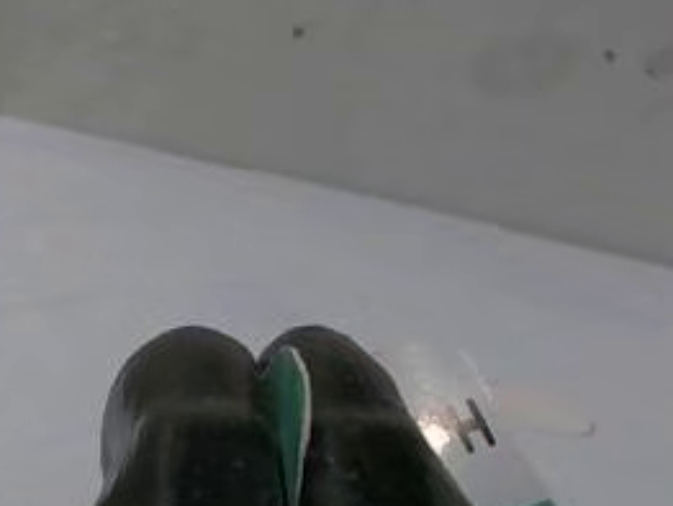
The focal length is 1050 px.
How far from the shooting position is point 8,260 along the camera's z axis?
50.3 centimetres

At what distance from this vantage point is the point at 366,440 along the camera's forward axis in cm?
7.6

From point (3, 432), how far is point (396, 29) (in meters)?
0.629

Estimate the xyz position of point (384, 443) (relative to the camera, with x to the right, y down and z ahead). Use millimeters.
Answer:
(3, 14, 76)

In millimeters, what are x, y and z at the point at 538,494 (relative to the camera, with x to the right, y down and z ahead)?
(23, 28, 122)

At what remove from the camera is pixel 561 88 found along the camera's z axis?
91.6 cm

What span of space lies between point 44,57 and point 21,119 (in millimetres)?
55

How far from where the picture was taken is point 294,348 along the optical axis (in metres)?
0.093

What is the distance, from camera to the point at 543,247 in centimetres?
90.1

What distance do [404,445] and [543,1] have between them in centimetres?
87.5

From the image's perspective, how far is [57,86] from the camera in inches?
33.85

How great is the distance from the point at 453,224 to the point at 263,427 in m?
0.818

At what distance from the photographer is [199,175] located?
32.85 inches

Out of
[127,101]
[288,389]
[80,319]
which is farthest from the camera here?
[127,101]

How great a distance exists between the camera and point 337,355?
0.091m

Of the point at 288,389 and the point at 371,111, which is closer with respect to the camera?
the point at 288,389

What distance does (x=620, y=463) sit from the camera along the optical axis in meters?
0.459

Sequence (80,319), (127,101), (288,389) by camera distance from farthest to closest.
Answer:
1. (127,101)
2. (80,319)
3. (288,389)

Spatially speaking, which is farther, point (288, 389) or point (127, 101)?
point (127, 101)

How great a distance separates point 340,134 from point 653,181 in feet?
0.886

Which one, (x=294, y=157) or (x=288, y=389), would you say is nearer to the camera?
(x=288, y=389)

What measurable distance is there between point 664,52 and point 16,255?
2.027ft

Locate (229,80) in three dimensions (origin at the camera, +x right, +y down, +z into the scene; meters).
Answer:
(-0.091, -0.144, 0.878)
